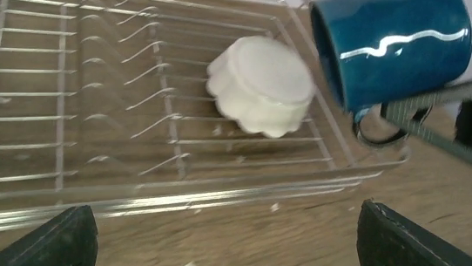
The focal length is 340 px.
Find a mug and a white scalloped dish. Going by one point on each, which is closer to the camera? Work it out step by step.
Mug: pixel (394, 38), depth ≈ 21.5 cm
White scalloped dish: pixel (260, 84), depth ≈ 38.9 cm
Depths: 21.5 < 38.9
Closer to the camera: mug
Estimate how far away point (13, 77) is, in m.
0.363
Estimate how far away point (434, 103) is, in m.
0.237
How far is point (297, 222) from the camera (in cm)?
37.5
